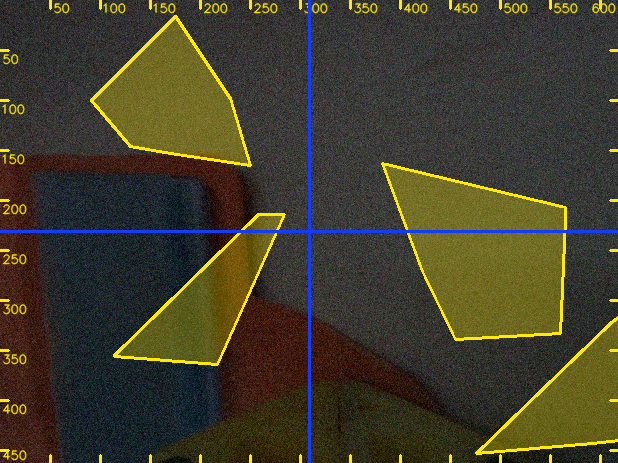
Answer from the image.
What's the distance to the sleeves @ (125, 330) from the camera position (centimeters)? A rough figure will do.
11 centimetres
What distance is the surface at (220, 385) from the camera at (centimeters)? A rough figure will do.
11 centimetres
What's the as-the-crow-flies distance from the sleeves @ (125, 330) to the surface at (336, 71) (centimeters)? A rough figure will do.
7 centimetres
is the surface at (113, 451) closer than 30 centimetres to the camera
yes
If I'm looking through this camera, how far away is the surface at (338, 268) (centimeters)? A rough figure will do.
9 centimetres
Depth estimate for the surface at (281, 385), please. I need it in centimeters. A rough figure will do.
10 centimetres
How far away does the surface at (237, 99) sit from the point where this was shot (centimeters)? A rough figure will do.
10 centimetres
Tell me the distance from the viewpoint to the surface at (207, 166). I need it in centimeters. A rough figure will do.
10 centimetres
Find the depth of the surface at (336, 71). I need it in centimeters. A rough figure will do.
9 centimetres
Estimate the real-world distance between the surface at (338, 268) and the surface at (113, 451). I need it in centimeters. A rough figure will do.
8 centimetres
